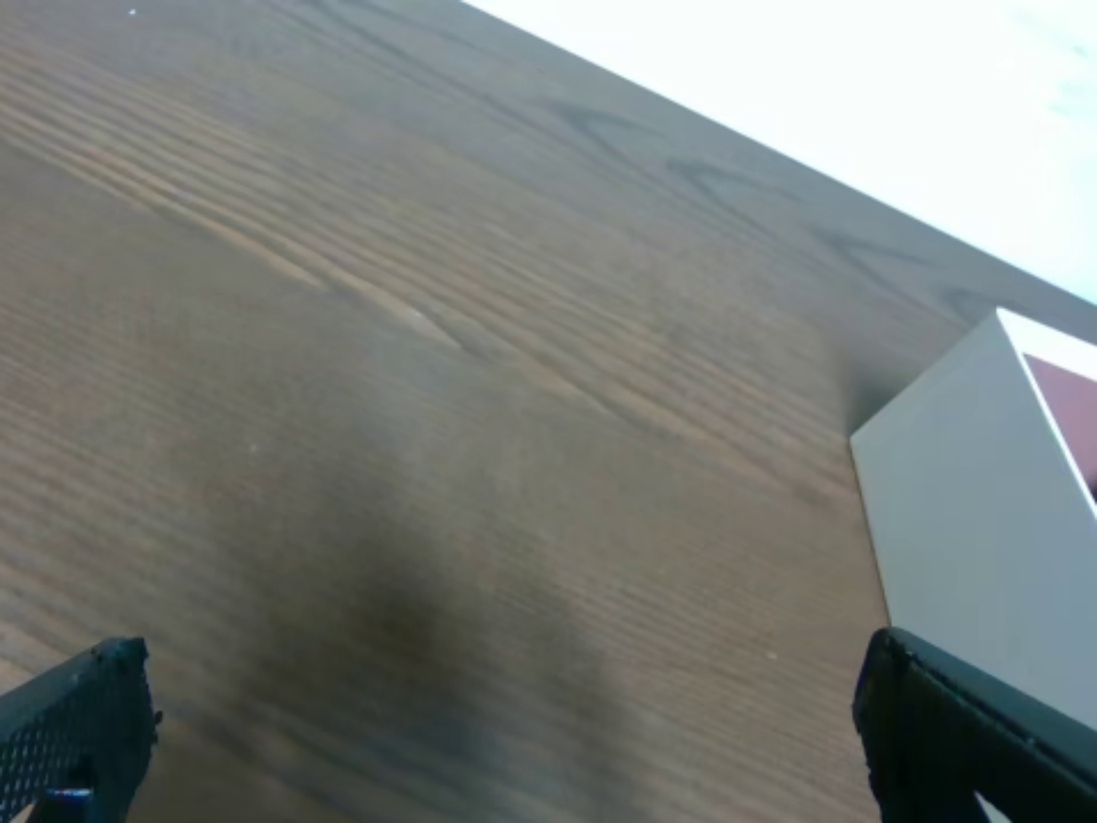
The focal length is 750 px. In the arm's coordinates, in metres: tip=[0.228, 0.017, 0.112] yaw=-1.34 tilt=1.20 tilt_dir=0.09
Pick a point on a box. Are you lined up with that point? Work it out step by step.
Box: at (1036, 419)
Where the gripper would land, going straight down: below the image
Offset right in the image ≈ 0.216 m
Offset up in the image ≈ 0.132 m
Image right, in the arm's axes = (cos(yaw), sin(yaw)) = (cos(-1.34), sin(-1.34)) = (0.229, -0.973)
Image up, in the arm's axes = (-sin(yaw), cos(yaw)) = (0.973, 0.229)
Move = offset right · image right + offset up · image up = 0.216 · (0.229, -0.973) + 0.132 · (0.973, 0.229) = (0.178, -0.180) m
Target = tip + move = (0.228, 0.017) + (0.178, -0.180) = (0.406, -0.163) m
Length of the move = √(0.178² + (-0.180)²) = 0.253 m
Lined up (within 0.02 m)? 0.253 ≥ 0.02, so no
